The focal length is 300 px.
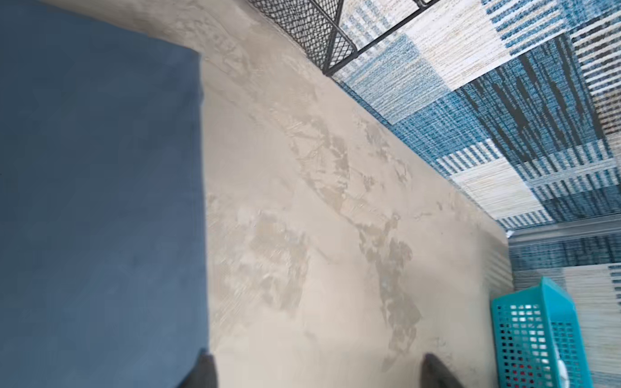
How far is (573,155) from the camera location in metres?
0.547

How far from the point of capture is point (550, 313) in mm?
705

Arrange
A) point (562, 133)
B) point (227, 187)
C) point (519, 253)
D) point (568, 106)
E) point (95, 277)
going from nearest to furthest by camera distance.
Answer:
point (95, 277) → point (227, 187) → point (568, 106) → point (562, 133) → point (519, 253)

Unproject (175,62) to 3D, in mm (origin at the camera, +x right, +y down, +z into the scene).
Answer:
(-102, -93, 232)

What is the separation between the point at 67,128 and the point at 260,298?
18.7 cm

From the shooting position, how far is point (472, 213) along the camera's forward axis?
67.2cm

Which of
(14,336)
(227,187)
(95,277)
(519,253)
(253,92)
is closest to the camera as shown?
(14,336)

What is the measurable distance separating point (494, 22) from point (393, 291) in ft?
1.136

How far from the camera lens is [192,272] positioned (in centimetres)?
20.3

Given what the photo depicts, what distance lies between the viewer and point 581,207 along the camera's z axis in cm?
68.5

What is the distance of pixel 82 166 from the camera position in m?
0.178

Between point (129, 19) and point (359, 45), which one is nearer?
point (129, 19)

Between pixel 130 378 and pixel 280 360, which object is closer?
pixel 130 378

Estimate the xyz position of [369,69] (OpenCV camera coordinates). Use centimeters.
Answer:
(8.8, -17.2, 44.6)

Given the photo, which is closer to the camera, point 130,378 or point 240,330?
point 130,378

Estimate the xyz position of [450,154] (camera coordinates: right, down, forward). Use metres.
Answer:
(0.277, -0.074, 0.591)

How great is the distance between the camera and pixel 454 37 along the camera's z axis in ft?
1.283

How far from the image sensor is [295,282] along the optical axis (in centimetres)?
30.9

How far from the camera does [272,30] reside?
37.9cm

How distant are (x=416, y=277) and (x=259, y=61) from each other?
0.359 m

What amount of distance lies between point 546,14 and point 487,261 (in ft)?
1.572

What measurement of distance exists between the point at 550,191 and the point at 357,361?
601mm

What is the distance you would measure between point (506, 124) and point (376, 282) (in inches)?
13.79
